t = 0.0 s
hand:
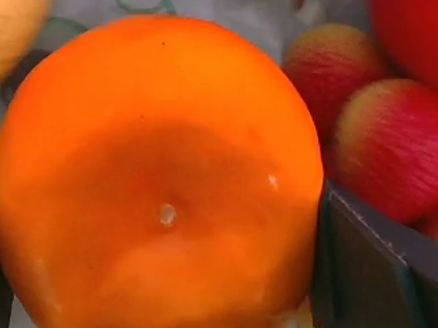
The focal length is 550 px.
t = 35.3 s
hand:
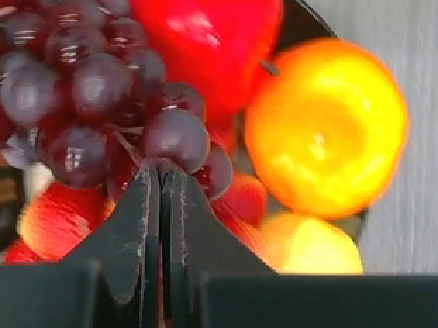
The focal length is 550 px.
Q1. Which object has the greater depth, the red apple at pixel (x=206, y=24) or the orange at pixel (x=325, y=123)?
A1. It would be the orange.

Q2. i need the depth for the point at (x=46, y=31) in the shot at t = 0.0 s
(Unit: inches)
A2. I'd estimate 6.3 inches.

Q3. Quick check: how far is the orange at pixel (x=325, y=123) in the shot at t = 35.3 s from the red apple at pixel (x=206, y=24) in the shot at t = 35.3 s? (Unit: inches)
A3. 3.1 inches

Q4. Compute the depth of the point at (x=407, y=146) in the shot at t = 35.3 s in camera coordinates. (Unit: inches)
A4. It's roughly 13.8 inches from the lens.

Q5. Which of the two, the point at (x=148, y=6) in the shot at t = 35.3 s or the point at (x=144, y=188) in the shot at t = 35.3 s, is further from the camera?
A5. The point at (x=148, y=6) in the shot at t = 35.3 s sits farther back.

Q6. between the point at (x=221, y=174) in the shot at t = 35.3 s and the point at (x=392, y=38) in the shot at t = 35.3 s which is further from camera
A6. Farther: the point at (x=392, y=38) in the shot at t = 35.3 s

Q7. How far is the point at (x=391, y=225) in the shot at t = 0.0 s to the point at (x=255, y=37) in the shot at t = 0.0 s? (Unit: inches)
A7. roughly 3.8 inches

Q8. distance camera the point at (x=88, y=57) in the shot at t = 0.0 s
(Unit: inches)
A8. Depth: 4.4 inches.

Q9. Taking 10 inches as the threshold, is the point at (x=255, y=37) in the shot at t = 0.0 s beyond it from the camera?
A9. No.

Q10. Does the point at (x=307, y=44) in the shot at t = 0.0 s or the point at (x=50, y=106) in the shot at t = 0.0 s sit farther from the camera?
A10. Looks like the point at (x=307, y=44) in the shot at t = 0.0 s.

